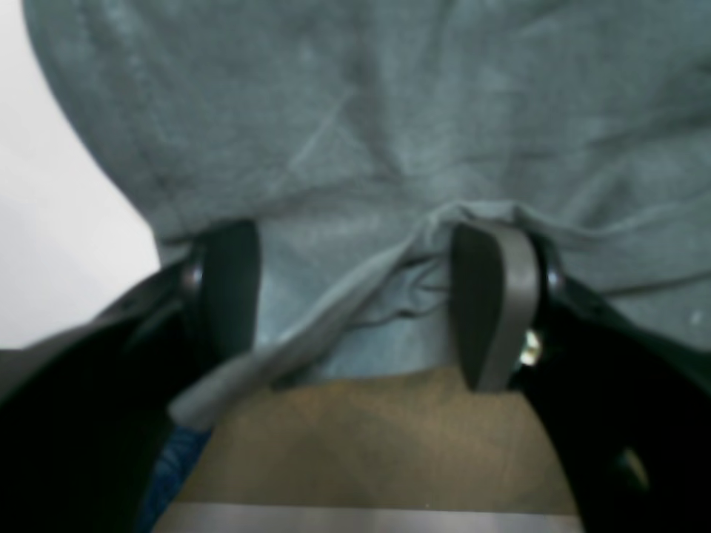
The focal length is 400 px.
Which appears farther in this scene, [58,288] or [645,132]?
[58,288]

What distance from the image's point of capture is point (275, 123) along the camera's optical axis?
9.4cm

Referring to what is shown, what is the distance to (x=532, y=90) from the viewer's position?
3.58 inches

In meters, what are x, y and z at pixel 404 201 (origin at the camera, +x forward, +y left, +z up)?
(0.103, -0.012, 0.016)

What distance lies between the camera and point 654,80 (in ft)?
0.29

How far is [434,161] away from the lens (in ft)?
0.32

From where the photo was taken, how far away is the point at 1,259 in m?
0.13

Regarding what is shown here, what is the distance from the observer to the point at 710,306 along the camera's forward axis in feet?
0.36

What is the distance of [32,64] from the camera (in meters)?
0.10

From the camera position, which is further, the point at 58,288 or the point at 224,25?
the point at 58,288

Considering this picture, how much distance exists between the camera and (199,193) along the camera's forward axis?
0.328 ft

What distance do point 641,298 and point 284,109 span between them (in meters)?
0.11

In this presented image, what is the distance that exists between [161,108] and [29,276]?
0.266 ft

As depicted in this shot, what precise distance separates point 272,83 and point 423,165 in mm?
39

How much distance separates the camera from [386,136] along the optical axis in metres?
0.10

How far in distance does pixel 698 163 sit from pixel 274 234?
0.11 m

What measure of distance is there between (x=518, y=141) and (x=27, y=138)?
0.13m

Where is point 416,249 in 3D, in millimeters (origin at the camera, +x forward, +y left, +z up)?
(106, -16, 5)

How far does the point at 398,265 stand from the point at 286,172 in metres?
0.04

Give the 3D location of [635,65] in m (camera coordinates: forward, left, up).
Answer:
(0.087, -0.061, 0.044)
